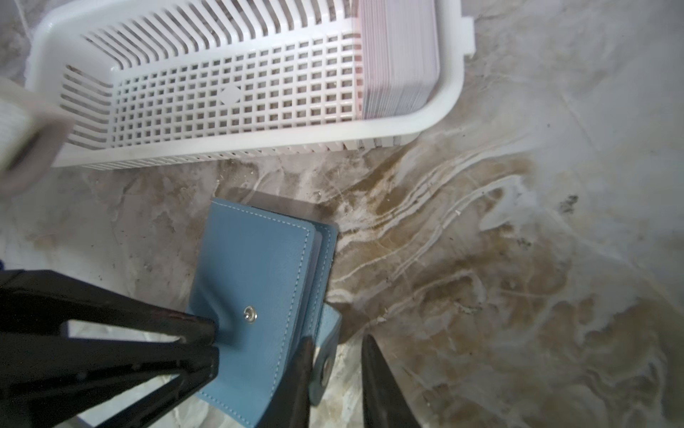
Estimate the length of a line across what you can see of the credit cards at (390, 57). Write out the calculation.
True size: about 2.5 cm
Edges: (363, 59), (439, 56)
Apparent size = sqrt((439 - 363)^2 + (59 - 56)^2) = 76 px
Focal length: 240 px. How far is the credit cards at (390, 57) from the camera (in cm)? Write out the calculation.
Depth = focal length * true size / apparent size = 240 * 2.5 / 76 = 7.9 cm
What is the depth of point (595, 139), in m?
0.111
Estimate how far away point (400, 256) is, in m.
0.127
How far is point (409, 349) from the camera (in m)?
0.121
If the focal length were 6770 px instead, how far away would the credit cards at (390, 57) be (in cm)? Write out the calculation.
Depth = focal length * true size / apparent size = 6770 * 2.5 / 76 = 222.7 cm
